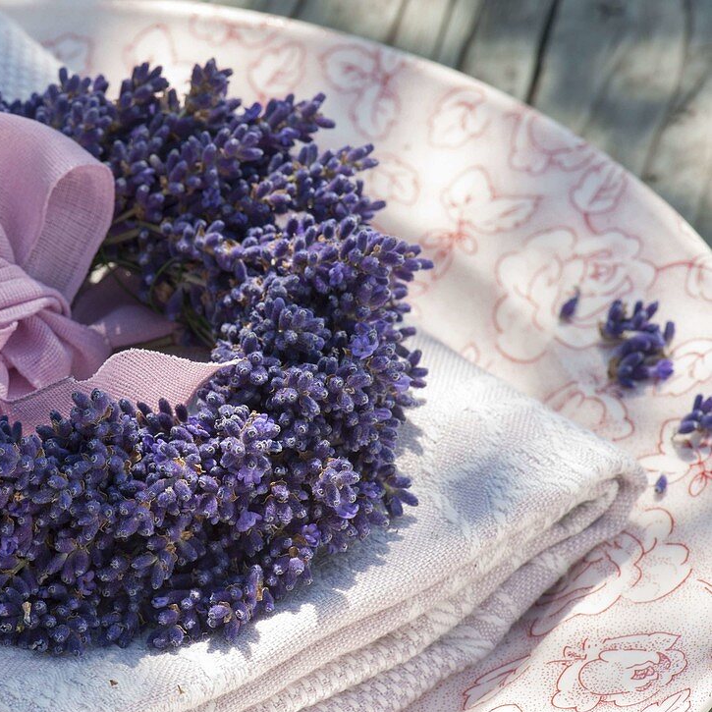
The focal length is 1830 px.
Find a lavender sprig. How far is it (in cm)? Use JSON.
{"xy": [636, 344], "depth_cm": 41.7}
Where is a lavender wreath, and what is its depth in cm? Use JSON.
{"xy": [92, 461], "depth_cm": 34.0}
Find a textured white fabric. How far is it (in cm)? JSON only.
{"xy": [351, 605], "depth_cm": 35.4}
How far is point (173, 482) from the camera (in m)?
0.341
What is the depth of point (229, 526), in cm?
35.4
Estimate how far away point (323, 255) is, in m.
0.363
